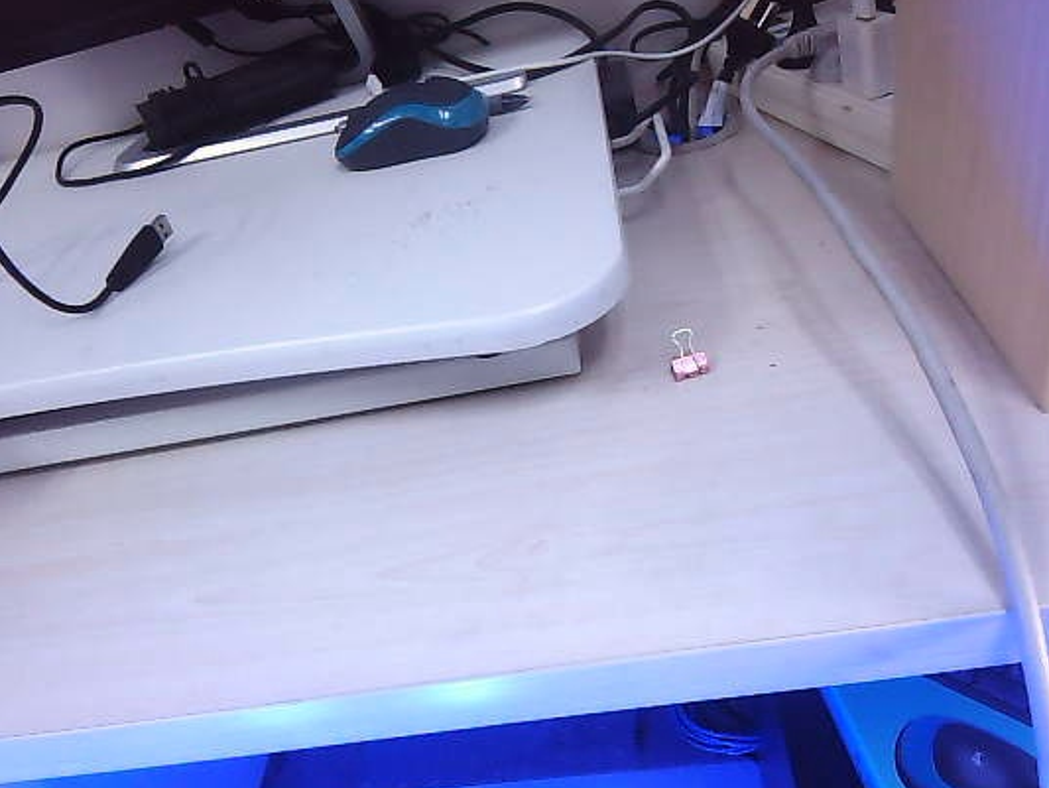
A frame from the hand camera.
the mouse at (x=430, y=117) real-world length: 9.3 cm.
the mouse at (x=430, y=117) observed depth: 52.8 cm.
